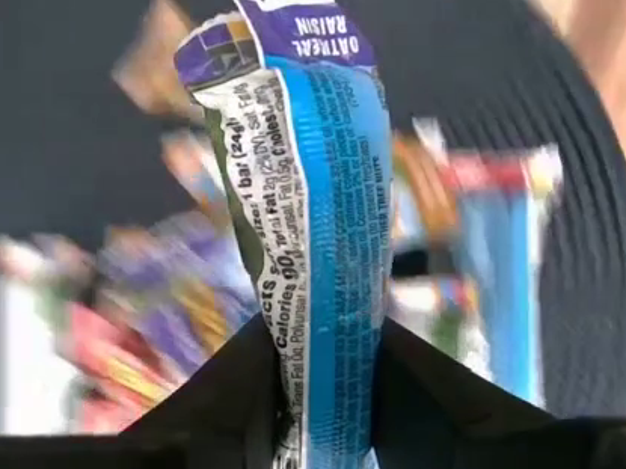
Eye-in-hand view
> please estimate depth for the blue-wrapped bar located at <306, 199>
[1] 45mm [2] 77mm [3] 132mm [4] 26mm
2
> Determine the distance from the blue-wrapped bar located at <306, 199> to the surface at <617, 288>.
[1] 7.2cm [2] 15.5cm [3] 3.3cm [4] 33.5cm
2
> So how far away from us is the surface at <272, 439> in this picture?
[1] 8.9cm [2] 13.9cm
1
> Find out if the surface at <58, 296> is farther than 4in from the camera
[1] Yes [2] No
1
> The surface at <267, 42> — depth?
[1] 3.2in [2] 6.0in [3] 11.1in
1
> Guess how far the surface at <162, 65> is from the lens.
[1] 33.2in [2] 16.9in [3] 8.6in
3
